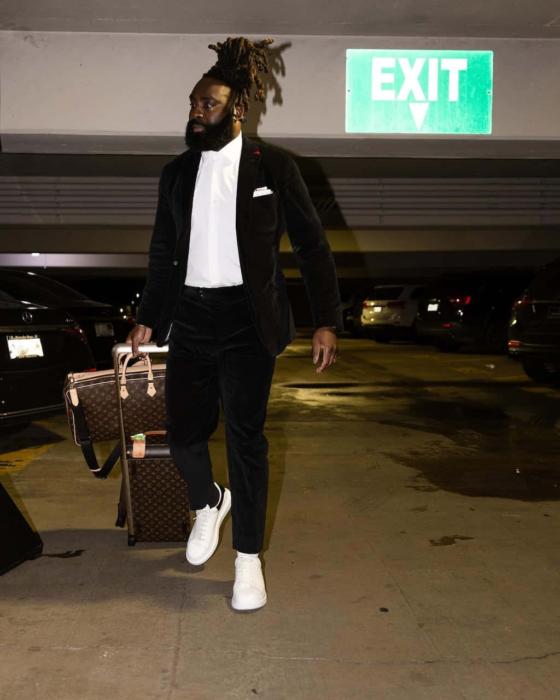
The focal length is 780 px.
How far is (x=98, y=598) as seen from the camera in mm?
3027

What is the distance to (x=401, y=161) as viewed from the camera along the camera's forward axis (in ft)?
30.9

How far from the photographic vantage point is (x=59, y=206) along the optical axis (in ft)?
41.1

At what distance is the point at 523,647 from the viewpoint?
2.61 metres

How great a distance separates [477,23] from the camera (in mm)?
5477

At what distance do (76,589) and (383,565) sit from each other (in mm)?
1308

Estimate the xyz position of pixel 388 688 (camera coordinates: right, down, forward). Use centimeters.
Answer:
(33, 102, 234)

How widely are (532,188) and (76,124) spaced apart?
29.8 feet

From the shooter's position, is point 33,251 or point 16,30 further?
point 33,251

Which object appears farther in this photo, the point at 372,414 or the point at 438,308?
the point at 438,308

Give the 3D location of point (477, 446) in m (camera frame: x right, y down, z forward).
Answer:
(1.60, 0.78, 6.30)

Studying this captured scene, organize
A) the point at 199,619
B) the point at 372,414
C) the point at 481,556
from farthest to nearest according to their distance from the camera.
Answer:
the point at 372,414
the point at 481,556
the point at 199,619

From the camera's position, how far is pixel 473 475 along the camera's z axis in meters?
5.24

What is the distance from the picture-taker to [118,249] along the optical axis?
15.6 m

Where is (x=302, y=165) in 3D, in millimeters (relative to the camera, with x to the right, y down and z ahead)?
(300, -2443, 10289)

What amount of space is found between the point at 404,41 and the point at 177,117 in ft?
5.73

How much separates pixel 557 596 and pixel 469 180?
1011 cm

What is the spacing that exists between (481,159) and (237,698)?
27.3 ft

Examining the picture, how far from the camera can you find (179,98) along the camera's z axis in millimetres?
5711

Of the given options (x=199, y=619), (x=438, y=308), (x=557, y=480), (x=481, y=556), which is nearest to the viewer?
(x=199, y=619)

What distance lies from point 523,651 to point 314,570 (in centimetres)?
102

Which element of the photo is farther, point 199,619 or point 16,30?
point 16,30

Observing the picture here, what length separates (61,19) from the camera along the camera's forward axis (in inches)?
212
